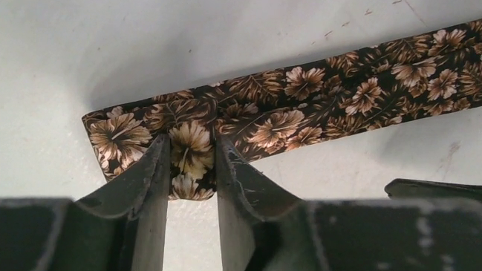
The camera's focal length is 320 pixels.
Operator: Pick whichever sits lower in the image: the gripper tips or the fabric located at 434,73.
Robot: the gripper tips
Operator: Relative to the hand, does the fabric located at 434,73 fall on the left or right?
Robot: right
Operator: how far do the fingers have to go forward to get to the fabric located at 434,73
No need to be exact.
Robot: around 58 mm
